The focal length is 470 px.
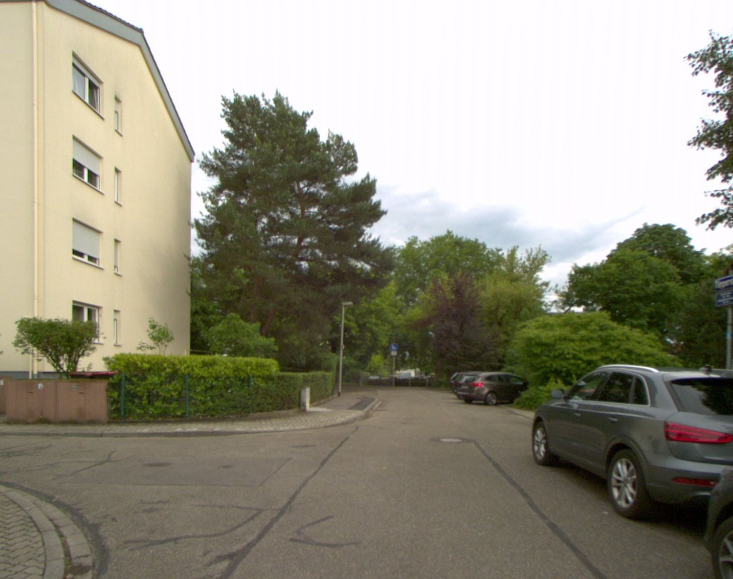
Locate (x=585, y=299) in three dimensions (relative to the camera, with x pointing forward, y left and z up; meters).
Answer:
(35.77, -16.49, -0.94)

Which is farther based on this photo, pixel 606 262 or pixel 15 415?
pixel 606 262

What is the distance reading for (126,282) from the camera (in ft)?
62.3

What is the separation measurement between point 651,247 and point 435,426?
3905 centimetres

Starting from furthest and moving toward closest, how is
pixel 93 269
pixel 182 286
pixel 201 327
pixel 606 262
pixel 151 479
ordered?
pixel 201 327 > pixel 606 262 > pixel 182 286 > pixel 93 269 > pixel 151 479

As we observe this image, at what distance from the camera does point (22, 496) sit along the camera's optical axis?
5578 mm

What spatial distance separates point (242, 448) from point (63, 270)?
34.2 ft

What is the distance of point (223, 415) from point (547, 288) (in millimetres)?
31305

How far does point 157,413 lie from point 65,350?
287cm

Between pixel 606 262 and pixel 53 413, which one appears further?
pixel 606 262

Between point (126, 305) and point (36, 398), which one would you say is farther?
point (126, 305)

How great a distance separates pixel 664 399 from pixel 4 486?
820 centimetres

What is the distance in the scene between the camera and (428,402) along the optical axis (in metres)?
22.1

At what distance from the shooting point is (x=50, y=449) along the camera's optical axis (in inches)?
341

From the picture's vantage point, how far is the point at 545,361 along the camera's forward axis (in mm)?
19006

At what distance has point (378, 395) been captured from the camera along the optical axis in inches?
1074

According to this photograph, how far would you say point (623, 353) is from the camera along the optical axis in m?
18.4

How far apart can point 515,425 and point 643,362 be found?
26.5ft

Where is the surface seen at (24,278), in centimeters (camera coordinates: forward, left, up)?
(1440, 1046, 27)

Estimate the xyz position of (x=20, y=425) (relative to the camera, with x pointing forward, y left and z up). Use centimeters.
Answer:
(1077, 840, -330)

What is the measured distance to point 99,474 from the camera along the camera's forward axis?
6.67 metres

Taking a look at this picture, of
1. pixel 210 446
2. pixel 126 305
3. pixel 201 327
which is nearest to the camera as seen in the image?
pixel 210 446

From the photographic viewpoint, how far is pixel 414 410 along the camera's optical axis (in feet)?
59.3
